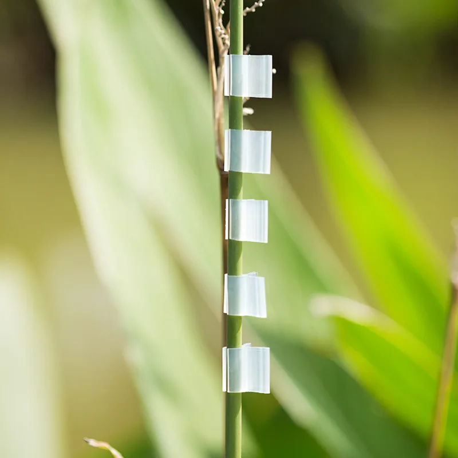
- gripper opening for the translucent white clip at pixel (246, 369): 1.9 cm
